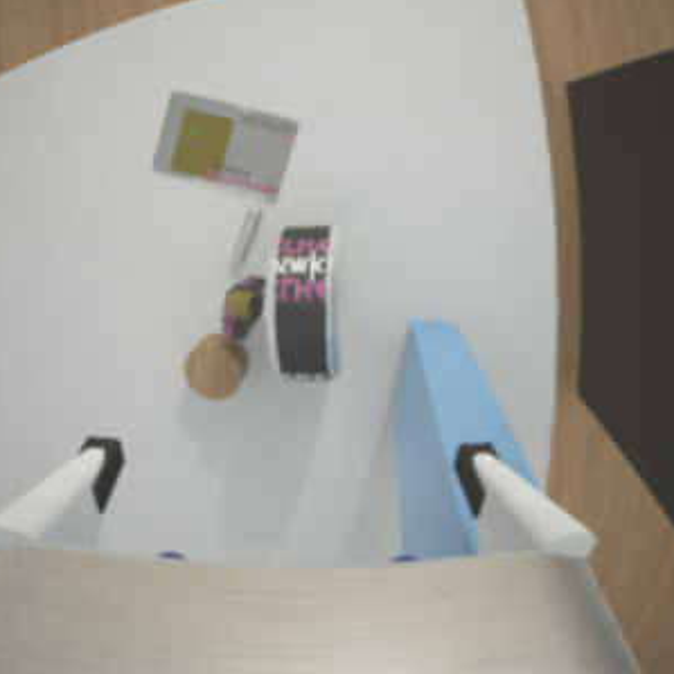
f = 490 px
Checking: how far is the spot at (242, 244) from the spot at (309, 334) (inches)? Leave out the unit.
4
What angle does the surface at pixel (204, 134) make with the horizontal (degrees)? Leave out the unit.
0
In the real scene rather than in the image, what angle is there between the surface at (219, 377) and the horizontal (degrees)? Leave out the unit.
0
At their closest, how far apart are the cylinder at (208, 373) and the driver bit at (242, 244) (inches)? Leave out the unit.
2
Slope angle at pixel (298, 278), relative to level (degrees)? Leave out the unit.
33
